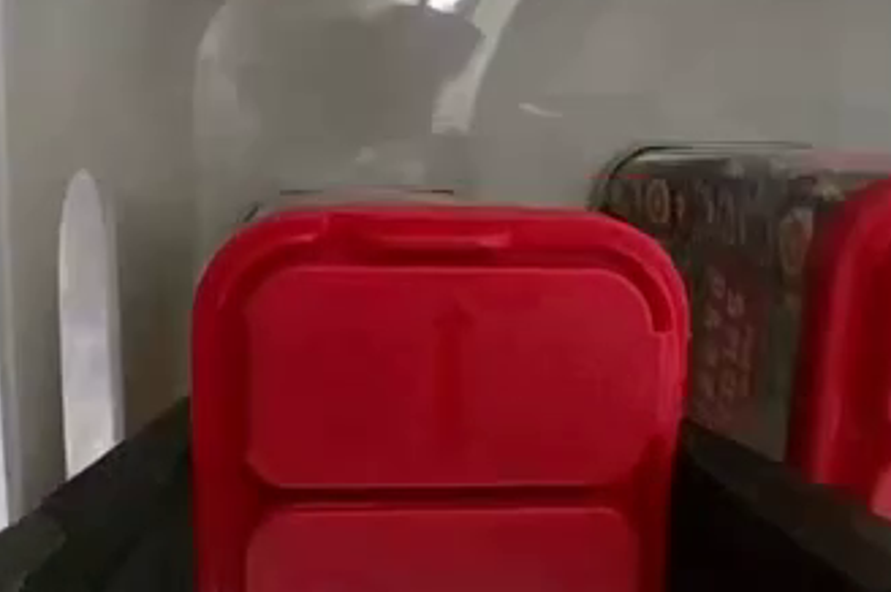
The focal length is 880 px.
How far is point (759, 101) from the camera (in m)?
0.16
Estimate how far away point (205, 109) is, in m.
0.16
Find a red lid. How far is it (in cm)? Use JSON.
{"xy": [441, 362], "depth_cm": 7.7}
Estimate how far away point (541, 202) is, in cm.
16.5
